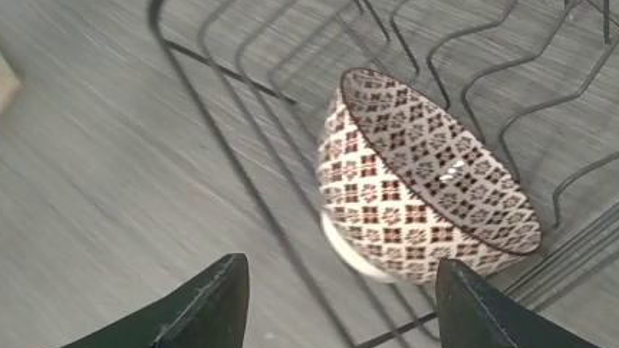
Pushed sideways the long way to the frame's border, which border does the rack near (435, 10) hit, right or left?
left
Turning the image 90 degrees counterclockwise, in which half would the bowl near (415, 194) land, bottom or top?
top
